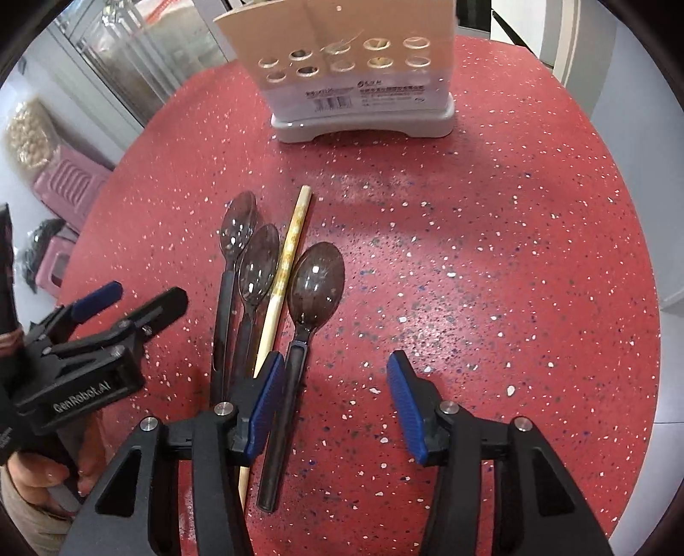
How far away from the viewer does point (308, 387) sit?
13.5 centimetres

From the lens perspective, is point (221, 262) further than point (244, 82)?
No

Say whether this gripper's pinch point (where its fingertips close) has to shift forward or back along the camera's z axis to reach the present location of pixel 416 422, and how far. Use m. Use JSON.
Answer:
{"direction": "back", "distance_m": 0.055}

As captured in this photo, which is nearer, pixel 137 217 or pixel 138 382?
pixel 138 382

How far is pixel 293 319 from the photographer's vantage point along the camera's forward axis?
14.7 centimetres

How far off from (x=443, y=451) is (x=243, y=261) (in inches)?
5.89

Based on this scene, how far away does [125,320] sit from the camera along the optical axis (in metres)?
0.100

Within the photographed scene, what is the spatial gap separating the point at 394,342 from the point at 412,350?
10 millimetres

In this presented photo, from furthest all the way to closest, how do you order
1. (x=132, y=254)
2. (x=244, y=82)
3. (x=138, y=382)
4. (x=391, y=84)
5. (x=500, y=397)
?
(x=244, y=82)
(x=132, y=254)
(x=391, y=84)
(x=500, y=397)
(x=138, y=382)

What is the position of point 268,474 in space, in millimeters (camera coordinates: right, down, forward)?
(-37, 101, 118)

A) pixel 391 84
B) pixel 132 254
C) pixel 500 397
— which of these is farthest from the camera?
pixel 132 254

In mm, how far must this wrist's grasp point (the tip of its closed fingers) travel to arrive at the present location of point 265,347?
42

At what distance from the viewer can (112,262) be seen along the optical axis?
221mm

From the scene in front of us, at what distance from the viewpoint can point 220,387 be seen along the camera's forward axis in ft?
0.470

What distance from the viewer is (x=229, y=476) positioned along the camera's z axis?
0.164ft

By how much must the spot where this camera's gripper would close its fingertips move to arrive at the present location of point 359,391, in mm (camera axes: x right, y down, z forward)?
(11, 14, -1)

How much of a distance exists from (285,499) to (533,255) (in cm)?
20.7

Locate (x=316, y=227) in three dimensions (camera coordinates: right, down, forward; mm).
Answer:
(-12, -41, 166)

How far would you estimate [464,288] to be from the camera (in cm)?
13.3

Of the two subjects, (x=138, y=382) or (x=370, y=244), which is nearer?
(x=138, y=382)

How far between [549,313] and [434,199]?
0.102m

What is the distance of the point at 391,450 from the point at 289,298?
10.0 centimetres

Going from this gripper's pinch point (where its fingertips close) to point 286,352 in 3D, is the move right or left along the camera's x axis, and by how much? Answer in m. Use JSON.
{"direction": "left", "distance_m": 0.029}

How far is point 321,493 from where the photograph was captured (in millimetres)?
113

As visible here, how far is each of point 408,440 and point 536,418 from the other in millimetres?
90

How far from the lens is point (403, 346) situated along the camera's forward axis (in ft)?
0.430

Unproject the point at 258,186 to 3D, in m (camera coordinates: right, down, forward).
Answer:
(-0.061, -0.084, 0.192)
